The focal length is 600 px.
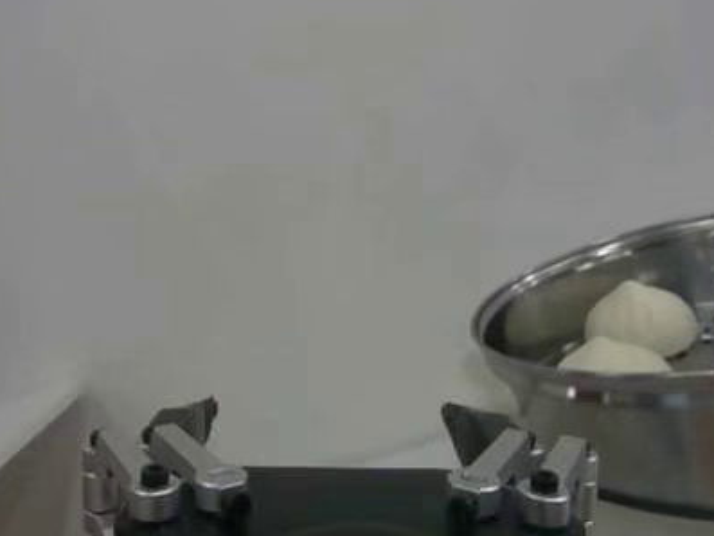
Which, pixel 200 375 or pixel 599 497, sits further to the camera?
pixel 200 375

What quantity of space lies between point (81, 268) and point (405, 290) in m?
0.389

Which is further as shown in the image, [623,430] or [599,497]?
[599,497]

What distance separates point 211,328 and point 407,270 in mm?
244

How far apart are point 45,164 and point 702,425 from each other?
2.228 feet

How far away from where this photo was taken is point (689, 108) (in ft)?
2.252

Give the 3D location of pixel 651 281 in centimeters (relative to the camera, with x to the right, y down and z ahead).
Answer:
(24.1, 1.1, 50.8)

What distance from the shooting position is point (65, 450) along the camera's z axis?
2.363 ft

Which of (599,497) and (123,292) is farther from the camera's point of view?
(123,292)

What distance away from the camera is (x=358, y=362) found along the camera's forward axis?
720mm

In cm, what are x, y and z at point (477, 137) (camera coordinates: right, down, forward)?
(13.4, -14.7, 68.4)

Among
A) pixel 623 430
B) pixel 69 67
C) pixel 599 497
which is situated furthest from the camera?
pixel 69 67

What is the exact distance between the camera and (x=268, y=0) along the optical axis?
651mm

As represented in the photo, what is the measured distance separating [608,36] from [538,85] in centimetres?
8.8

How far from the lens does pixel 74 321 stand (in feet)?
2.286

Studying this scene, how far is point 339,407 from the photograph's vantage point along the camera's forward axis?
28.62 inches

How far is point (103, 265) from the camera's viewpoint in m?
0.688

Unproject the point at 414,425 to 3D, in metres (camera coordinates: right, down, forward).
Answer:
(0.069, 0.193, 0.734)

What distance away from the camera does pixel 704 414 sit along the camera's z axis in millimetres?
269

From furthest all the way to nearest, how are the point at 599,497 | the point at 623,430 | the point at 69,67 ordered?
the point at 69,67 → the point at 599,497 → the point at 623,430

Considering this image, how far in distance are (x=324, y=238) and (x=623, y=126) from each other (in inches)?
14.02

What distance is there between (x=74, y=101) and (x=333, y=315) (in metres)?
0.391

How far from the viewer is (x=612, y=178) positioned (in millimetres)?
698
